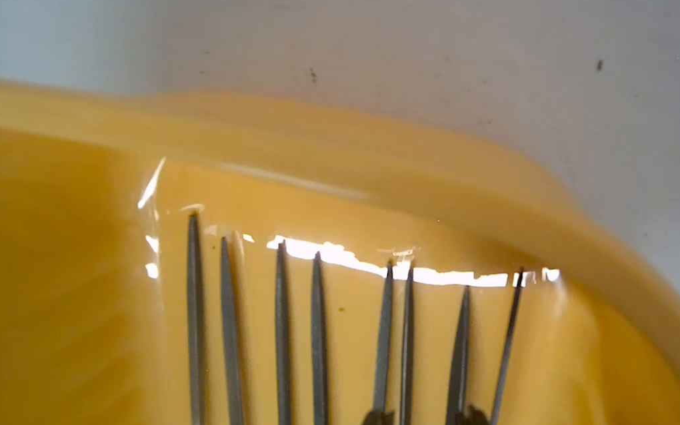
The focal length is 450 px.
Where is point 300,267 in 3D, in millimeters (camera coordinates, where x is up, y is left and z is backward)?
(-15, 10, -138)

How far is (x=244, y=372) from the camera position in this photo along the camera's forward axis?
15.9 centimetres

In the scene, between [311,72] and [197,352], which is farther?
[197,352]

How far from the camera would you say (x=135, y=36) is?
0.445ft

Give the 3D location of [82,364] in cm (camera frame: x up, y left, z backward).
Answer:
(-4.2, 7.5, -15.3)

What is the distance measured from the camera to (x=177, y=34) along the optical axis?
0.131 meters

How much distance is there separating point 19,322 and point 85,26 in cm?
7.7

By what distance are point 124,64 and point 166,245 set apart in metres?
0.052

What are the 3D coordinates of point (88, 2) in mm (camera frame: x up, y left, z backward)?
(56, 69, -137)

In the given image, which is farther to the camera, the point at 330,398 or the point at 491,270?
the point at 330,398

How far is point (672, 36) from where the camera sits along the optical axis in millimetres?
88

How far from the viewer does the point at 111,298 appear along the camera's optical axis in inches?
6.09

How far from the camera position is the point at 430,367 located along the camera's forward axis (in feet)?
0.438

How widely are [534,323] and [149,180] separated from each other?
119 mm

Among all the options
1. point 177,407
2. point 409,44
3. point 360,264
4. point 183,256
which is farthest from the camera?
point 177,407

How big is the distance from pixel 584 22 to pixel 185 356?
15.3 centimetres

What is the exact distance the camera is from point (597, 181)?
0.104 meters

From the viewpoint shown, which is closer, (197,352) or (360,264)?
(360,264)

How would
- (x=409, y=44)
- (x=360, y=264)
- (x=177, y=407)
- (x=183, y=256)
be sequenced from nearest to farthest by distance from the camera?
(x=409, y=44) → (x=360, y=264) → (x=183, y=256) → (x=177, y=407)

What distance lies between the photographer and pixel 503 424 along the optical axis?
0.431 feet

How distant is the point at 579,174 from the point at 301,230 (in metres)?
0.078

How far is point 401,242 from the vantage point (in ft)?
0.407
